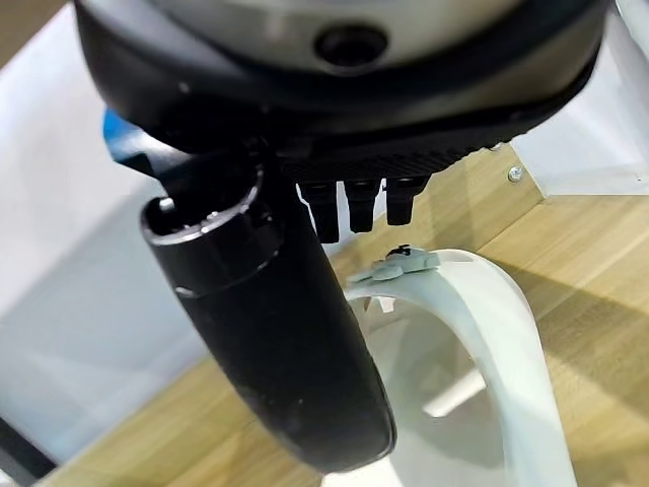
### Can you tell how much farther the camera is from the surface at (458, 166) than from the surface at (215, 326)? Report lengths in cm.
15.9 centimetres.

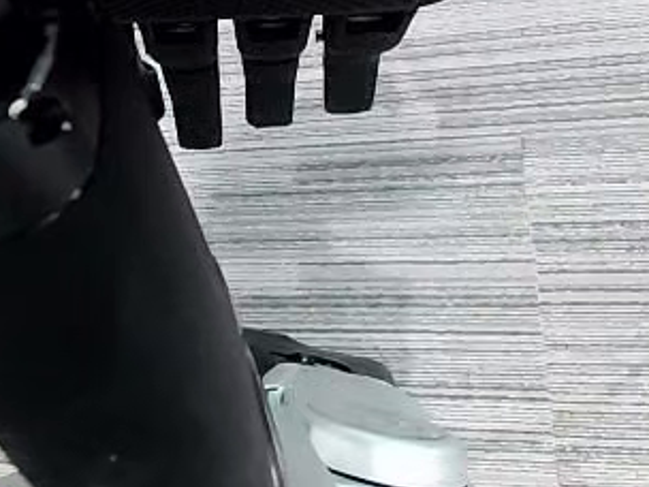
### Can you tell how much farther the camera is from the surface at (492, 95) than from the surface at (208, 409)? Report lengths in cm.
54.7 centimetres.

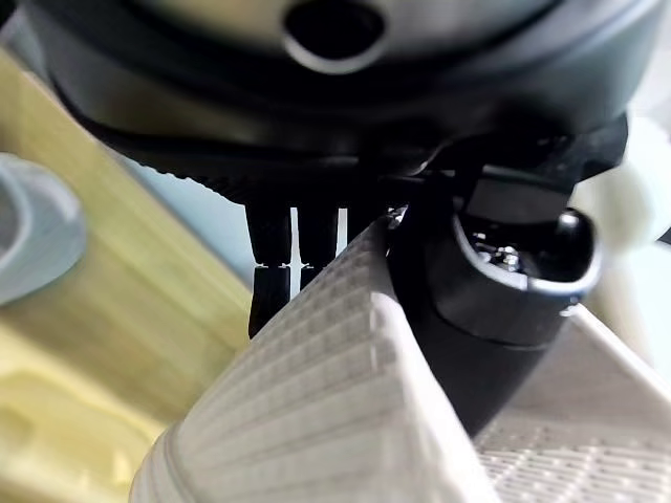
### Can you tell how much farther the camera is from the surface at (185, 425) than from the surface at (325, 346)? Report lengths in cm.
2.5 centimetres.

